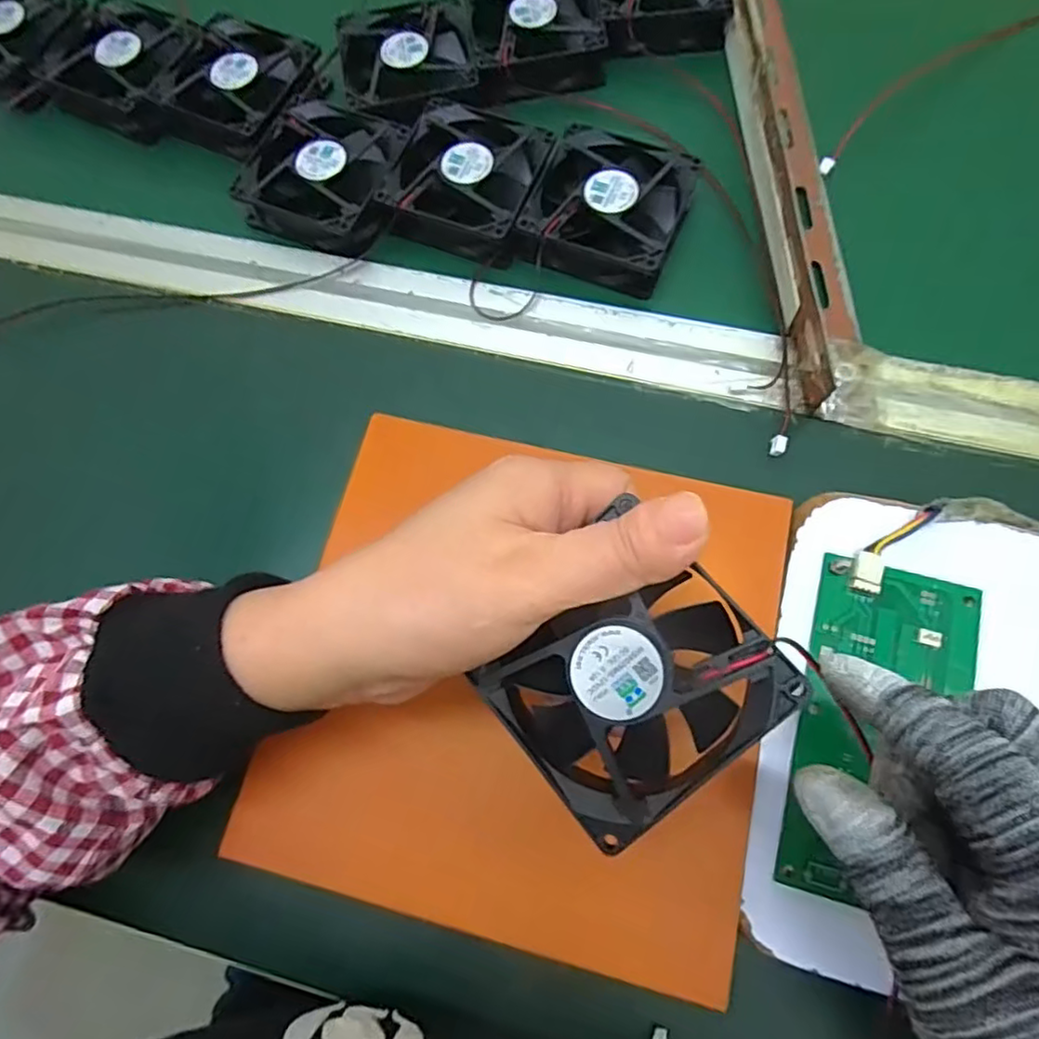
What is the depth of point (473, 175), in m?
0.345
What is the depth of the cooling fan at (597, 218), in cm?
34.9
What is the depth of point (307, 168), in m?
0.353
